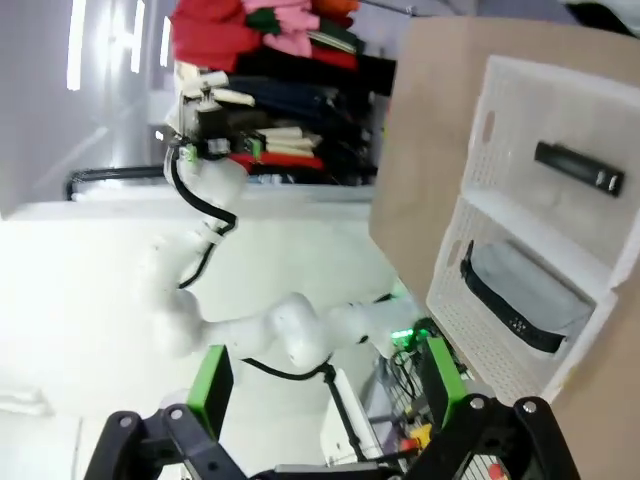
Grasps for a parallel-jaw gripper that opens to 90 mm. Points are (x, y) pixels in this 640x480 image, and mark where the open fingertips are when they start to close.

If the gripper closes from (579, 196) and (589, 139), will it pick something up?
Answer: Yes

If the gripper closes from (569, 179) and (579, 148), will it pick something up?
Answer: Yes

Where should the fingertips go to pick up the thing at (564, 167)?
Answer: [[577, 186], [588, 148]]

